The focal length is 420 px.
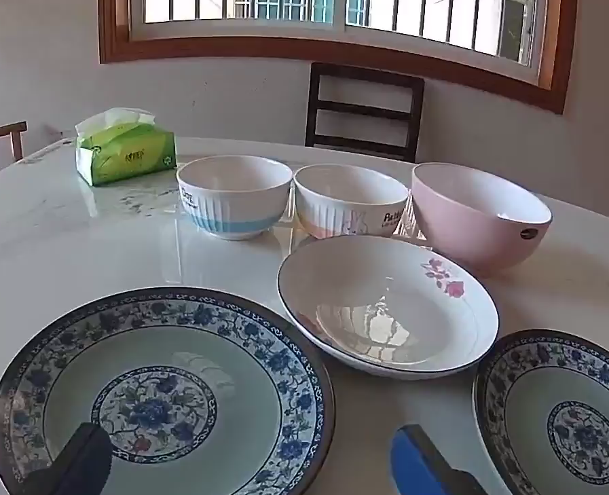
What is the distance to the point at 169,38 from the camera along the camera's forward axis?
1.135m

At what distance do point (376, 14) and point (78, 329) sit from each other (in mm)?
1385

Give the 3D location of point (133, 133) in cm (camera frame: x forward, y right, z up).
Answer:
(53.4, -23.2, 16.6)

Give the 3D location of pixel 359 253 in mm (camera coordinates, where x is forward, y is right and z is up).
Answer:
(360, 48, -5)

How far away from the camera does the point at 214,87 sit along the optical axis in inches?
47.34

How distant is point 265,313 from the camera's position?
0.268 meters

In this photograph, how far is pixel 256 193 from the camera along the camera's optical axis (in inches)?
14.15

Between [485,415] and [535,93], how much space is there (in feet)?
4.162

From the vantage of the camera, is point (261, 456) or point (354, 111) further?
point (354, 111)

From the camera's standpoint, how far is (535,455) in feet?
0.673

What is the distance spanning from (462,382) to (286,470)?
144mm

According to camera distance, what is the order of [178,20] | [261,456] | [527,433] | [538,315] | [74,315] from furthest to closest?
1. [178,20]
2. [538,315]
3. [74,315]
4. [527,433]
5. [261,456]

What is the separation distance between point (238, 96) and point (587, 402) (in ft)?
3.924

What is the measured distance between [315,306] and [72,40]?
4.411 feet

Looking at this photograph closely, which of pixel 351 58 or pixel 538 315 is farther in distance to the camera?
pixel 351 58

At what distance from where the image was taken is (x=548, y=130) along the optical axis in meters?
1.177

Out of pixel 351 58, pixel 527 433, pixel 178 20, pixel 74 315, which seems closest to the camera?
pixel 527 433

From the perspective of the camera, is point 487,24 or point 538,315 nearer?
point 538,315

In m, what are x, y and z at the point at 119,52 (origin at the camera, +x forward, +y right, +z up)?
(1.146, -0.561, 0.652)

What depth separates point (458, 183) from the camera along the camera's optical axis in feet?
1.432

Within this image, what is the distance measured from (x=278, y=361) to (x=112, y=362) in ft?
0.345

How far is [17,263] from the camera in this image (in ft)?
1.098

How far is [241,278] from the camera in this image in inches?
13.49
